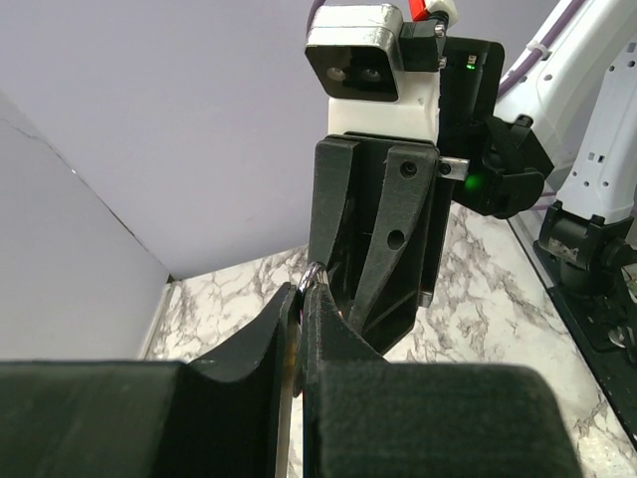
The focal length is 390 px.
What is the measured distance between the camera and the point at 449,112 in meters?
0.242

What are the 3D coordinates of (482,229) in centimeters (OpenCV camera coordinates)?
(28.0, -2.6, 68.1)

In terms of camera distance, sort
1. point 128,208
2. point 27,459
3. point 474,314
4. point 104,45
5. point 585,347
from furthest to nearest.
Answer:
1. point 128,208
2. point 104,45
3. point 474,314
4. point 585,347
5. point 27,459

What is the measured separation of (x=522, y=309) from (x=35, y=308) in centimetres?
73.7

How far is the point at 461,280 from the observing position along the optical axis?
62.4cm

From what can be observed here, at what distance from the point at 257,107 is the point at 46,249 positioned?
0.432m

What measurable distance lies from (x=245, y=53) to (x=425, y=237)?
21.59 inches

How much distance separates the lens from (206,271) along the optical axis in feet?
3.126

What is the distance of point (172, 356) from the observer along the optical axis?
29.00 inches

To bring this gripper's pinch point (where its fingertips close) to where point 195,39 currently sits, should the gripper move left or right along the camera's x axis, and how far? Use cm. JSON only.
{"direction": "left", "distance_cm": 19.0}

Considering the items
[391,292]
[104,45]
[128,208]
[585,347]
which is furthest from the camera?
[128,208]

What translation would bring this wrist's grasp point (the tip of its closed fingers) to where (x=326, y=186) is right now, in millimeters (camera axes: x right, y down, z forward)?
(10, -47, 47)

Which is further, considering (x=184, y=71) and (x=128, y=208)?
(x=128, y=208)

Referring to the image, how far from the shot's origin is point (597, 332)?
0.482m

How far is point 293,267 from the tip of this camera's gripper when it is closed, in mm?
645

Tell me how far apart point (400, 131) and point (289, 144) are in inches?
21.78

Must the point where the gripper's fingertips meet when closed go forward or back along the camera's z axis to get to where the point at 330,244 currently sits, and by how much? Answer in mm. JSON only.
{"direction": "forward", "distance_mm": 43}

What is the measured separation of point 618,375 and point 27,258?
84.1 centimetres

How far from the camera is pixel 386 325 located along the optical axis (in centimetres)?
20.6

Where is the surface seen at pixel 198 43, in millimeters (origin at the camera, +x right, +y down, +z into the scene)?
(-194, -315, 607)

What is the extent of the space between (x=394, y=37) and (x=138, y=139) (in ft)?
2.217

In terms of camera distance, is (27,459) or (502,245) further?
(502,245)

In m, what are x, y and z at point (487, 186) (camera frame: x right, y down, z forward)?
(0.119, -0.042, 0.281)

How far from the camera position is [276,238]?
87.9cm

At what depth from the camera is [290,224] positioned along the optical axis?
33.66 inches

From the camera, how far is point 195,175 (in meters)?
0.770
